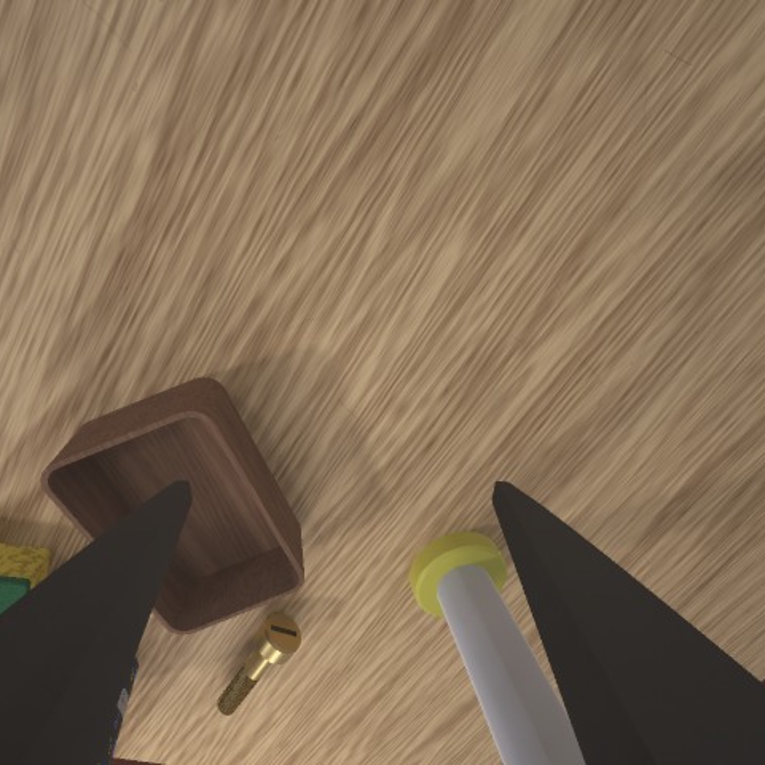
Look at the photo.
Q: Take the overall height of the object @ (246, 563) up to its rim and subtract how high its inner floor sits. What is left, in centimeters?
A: 4.7 cm
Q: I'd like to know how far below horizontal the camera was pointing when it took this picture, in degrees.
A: 63 degrees
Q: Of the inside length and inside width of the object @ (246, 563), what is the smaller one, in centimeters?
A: 10.0 cm
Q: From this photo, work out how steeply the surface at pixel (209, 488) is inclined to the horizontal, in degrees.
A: 0 degrees
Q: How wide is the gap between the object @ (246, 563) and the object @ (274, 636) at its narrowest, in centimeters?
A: 6.0 cm
